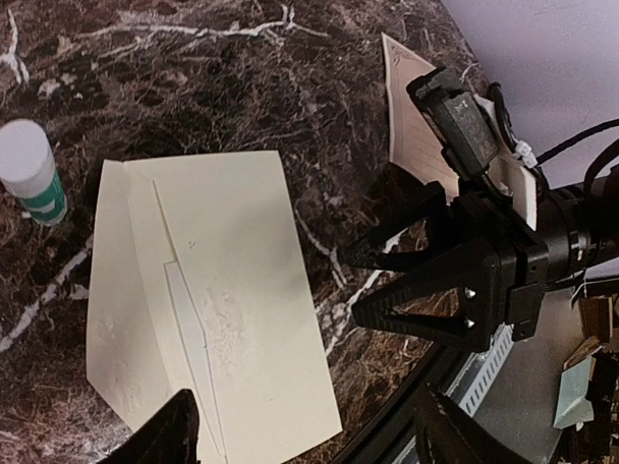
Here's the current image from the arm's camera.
Reading the objects left to right like words in a sentence, does the bottle at [21, 161] come before or after the envelope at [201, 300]? before
A vertical partition drawn in the image halfway between the envelope and the bottle at [21, 161] splits the picture in two. Which part holds the bottle at [21, 161]: right or left? left
If you read the image row by row starting at the top edge, which of the bottle at [21, 161] or the envelope comes up first? the bottle
